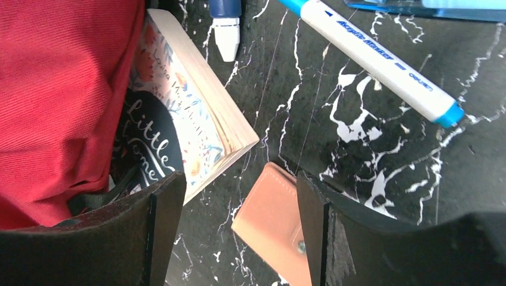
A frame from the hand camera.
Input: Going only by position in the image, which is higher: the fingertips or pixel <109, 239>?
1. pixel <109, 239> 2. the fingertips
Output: 2
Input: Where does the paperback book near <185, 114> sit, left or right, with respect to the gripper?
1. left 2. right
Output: 1
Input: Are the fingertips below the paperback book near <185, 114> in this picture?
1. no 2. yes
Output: 2
